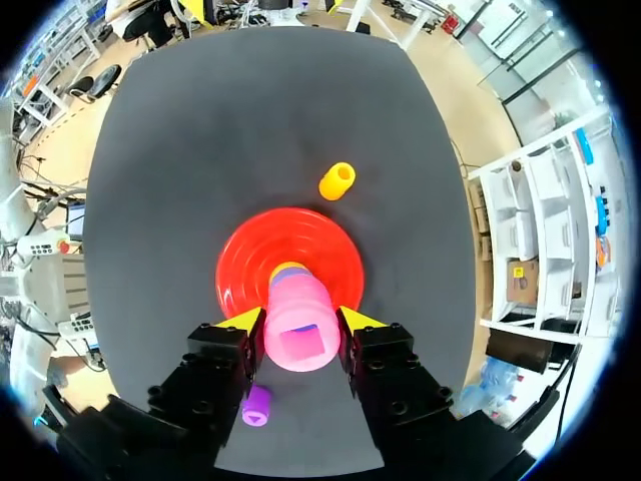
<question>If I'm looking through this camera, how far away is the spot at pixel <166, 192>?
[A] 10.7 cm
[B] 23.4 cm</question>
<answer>B</answer>
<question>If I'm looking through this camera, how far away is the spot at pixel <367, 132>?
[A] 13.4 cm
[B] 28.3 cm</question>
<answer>B</answer>
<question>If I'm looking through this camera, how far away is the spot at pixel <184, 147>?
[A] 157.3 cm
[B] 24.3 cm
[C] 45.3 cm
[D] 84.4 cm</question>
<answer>B</answer>
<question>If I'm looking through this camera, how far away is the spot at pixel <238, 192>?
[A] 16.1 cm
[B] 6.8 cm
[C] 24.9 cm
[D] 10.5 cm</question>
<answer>C</answer>
